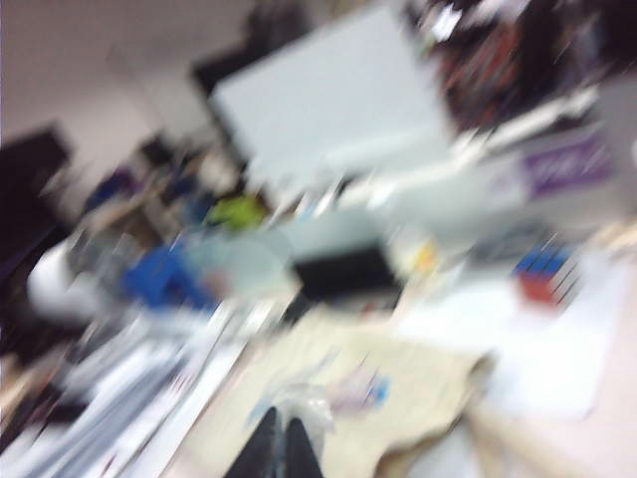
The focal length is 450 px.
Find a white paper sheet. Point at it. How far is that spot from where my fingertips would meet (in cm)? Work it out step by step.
Where the fingertips would meet: at (281, 414), depth ≈ 9.6 cm
White paper sheet: at (549, 353), depth ≈ 54.3 cm
Ahead = object depth - fingertip depth = 54.3 - 9.6 = 44.7 cm
Right of the fingertips ≈ 27.8 cm
Down from the fingertips ≈ 10.0 cm
Straight-line distance = √(ahead² + right² + down²) = √(44.7² + 27.8² + 10.0²) = 53.6 cm
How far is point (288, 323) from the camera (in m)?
0.891
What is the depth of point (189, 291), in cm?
111.0
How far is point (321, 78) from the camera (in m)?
0.912
